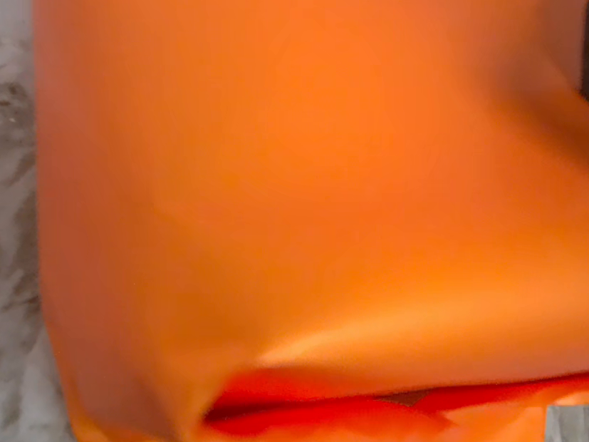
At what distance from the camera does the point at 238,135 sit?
0.215ft

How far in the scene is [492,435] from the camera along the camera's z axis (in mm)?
130

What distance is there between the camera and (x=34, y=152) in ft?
0.368

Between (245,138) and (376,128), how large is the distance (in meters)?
0.019

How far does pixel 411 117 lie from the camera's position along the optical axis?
0.234 feet

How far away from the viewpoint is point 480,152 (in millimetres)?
70

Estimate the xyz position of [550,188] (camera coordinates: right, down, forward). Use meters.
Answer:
(0.033, -0.004, 0.066)

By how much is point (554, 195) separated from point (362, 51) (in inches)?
1.27

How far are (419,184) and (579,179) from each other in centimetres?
2.0

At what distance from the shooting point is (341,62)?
0.073m

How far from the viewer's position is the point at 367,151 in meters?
0.068

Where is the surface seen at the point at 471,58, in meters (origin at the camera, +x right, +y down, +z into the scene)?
(0.027, -0.023, 0.079)

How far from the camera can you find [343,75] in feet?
0.237

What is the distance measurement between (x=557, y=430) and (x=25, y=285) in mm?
151

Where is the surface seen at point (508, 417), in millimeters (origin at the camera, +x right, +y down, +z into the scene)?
(57, 50, 135)

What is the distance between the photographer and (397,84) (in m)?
0.073
